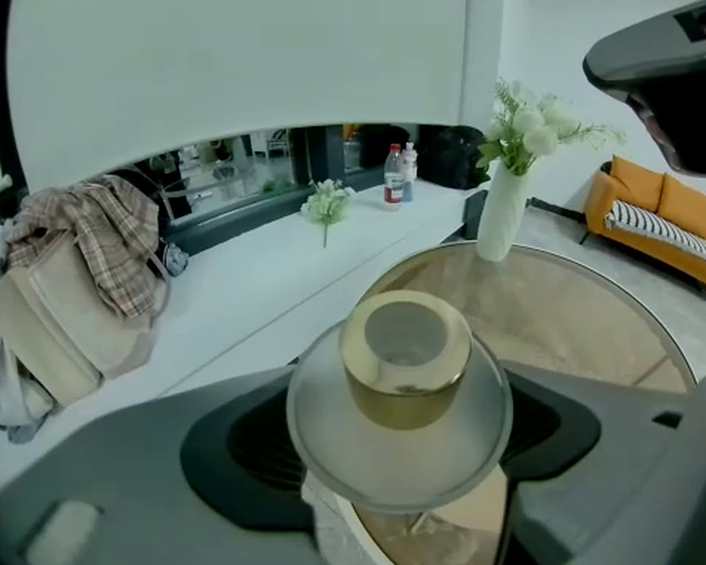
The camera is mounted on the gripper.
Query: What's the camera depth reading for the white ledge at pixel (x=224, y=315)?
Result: around 0.462 m
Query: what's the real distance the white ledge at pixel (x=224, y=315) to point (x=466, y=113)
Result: around 1.521 m
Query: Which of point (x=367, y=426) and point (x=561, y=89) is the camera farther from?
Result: point (x=561, y=89)
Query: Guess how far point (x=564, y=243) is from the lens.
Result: around 1.168 m
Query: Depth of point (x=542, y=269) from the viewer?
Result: around 0.378 m
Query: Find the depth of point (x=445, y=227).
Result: around 1.085 m
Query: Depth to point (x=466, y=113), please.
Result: around 1.001 m
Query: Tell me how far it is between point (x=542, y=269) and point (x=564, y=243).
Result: around 1.387 m
